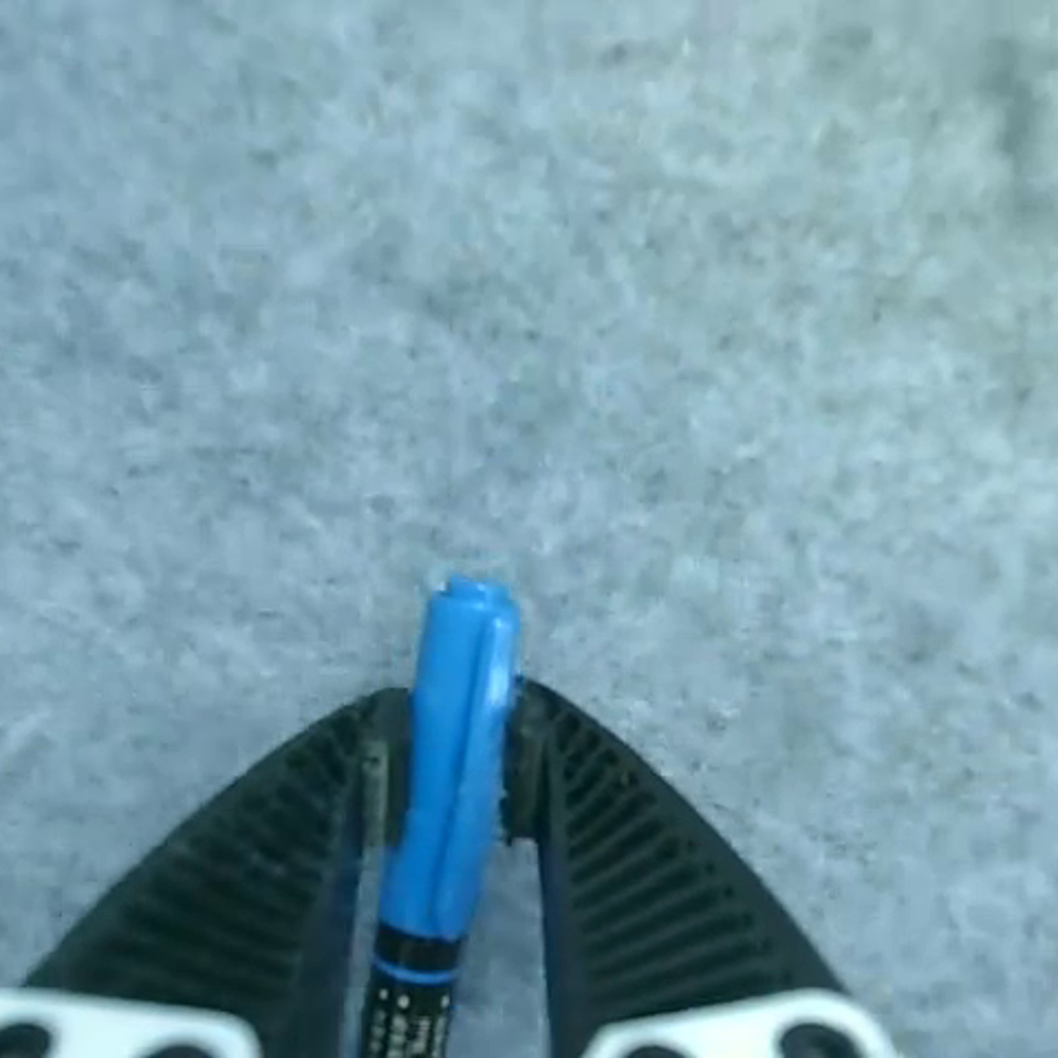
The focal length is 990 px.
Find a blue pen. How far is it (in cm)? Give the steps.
Location: (463, 695)
Edge pixels: (405, 816), (496, 831)
Apparent span = √((496 − 405)² + (831 − 816)²) = 92 px
Real span ≈ 1.2 cm
Distance = focal length × real span ÷ apparent span = 990 × 1.2 ÷ 92 = 12.9 cm
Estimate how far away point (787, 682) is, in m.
0.139
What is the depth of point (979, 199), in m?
0.130
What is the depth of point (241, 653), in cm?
14.7
